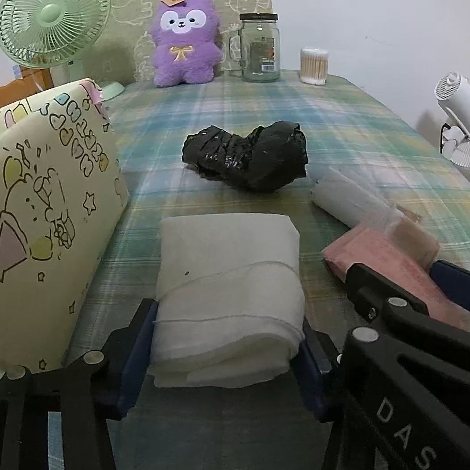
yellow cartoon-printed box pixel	(5, 213)
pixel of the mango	Mango not visible
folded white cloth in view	Yes
